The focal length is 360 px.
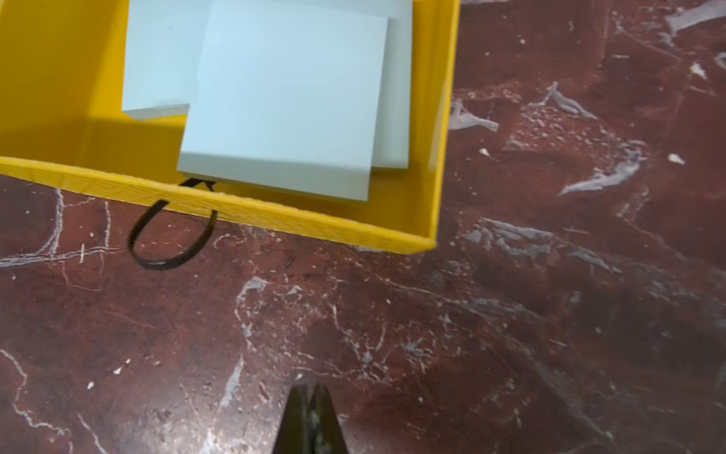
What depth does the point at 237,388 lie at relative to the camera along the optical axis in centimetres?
16.4

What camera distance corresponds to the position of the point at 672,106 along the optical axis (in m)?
0.179

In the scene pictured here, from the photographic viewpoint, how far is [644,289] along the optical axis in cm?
16.9

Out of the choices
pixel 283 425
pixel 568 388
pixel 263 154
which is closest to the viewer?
pixel 283 425

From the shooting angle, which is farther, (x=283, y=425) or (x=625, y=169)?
(x=625, y=169)

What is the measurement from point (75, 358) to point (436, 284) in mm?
178

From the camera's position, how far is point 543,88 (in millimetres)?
181

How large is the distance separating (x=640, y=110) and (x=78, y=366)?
0.933ft

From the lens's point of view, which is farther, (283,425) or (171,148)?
(171,148)

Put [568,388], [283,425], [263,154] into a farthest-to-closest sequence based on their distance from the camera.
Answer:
[568,388], [263,154], [283,425]

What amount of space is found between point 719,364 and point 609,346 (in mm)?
36

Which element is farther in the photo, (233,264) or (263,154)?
(233,264)

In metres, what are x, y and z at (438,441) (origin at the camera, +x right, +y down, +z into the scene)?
(0.028, 0.080, 0.161)

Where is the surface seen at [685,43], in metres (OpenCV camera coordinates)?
(0.142, -0.078, 0.183)

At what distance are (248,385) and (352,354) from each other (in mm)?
49

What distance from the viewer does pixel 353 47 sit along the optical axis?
0.524ft

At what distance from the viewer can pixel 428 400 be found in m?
0.163

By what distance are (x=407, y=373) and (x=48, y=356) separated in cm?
17.5

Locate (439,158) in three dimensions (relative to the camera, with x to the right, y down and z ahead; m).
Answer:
(0.022, -0.019, 0.113)

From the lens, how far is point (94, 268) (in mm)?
171

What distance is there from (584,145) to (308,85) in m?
0.125

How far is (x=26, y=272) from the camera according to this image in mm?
171

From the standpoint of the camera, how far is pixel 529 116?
179 mm
